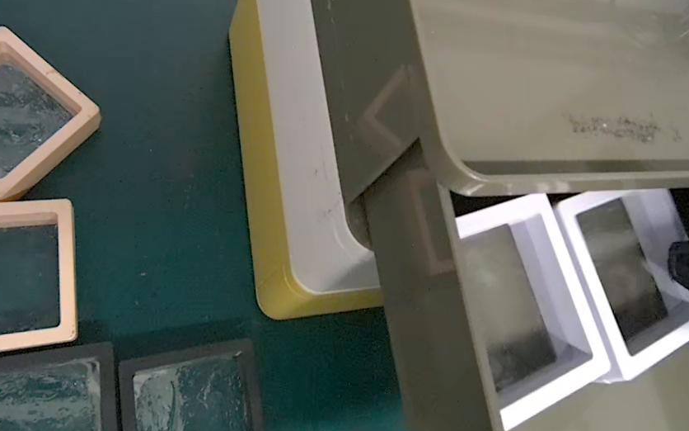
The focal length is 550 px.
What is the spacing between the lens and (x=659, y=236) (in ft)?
0.83

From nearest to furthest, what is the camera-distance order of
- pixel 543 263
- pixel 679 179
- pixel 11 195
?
pixel 679 179
pixel 543 263
pixel 11 195

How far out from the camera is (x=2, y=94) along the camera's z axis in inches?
12.42

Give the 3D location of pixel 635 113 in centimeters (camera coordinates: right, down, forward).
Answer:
(10.5, -3.5, 19.5)

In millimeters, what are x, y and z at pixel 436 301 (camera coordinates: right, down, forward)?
(27, 24, 164)

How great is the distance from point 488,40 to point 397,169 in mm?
50

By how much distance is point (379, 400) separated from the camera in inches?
13.42

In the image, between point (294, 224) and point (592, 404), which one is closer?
point (592, 404)

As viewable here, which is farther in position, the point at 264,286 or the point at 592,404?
the point at 264,286

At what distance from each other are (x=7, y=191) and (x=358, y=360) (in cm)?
21.2

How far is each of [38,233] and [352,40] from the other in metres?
0.21

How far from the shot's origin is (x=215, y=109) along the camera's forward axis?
1.184ft

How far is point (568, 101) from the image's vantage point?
0.18 meters

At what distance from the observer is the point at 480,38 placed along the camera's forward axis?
177 millimetres

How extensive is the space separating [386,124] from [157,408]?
0.20m

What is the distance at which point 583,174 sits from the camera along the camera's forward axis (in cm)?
17.2

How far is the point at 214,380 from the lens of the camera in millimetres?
304

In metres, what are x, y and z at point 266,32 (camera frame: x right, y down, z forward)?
(-0.042, -0.093, 0.298)

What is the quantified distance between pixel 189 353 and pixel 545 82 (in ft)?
0.71

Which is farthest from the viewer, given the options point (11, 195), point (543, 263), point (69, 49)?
point (69, 49)

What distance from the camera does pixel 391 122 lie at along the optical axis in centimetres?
17.3

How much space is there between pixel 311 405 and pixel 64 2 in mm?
276

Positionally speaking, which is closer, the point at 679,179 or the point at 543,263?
the point at 679,179
